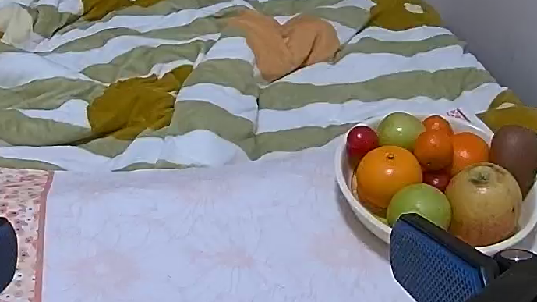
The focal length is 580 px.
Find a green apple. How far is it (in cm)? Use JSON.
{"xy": [421, 198], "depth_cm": 44.3}
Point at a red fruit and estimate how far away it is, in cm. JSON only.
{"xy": [360, 138], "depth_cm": 52.5}
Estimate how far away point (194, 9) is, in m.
1.288
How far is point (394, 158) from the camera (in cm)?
48.5
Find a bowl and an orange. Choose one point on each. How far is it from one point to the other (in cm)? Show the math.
Bowl: at (529, 215), depth ~ 45.3 cm
Orange: at (386, 170), depth ~ 48.0 cm
Difference across the image ~ 14.1 cm
Depth difference = 48.0 - 45.3 = 2.7 cm
Straight-line distance = sqrt(difference across the image**2 + depth difference**2) = sqrt(14.1**2 + 2.7**2) = 14.4 cm
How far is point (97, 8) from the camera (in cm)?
128.2
